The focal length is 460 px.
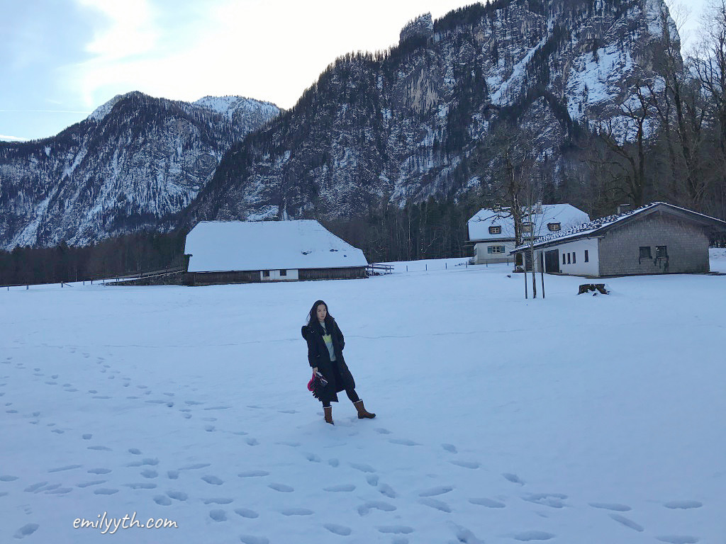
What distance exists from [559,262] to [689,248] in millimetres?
9039

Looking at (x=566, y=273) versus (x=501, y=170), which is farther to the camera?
(x=501, y=170)

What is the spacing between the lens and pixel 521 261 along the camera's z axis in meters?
46.1

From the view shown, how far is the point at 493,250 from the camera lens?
206 feet

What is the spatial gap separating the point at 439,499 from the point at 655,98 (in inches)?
1562

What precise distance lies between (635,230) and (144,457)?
99.6 feet

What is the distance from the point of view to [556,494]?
4.50 meters

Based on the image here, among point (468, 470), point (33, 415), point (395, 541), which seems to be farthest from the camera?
point (33, 415)

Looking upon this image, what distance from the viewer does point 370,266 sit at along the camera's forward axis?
189 ft

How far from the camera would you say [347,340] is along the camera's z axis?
1389cm

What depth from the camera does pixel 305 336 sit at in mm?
6777

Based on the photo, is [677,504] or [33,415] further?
[33,415]

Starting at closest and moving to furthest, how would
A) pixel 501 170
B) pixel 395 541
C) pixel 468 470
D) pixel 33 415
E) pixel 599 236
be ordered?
1. pixel 395 541
2. pixel 468 470
3. pixel 33 415
4. pixel 599 236
5. pixel 501 170

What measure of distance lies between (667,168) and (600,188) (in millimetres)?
10880

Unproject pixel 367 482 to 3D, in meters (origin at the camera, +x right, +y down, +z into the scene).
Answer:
(0.05, 2.25, 4.92)

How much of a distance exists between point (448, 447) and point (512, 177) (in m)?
40.8

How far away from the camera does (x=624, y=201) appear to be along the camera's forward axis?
53.0 metres

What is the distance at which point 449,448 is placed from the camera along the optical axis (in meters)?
5.79

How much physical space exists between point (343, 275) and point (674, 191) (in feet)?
108

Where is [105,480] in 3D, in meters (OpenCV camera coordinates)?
(-2.84, 2.30, 5.06)

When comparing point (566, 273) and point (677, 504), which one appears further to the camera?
point (566, 273)

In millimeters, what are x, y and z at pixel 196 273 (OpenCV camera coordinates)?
(-16890, 180, 46594)

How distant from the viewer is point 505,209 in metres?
48.8
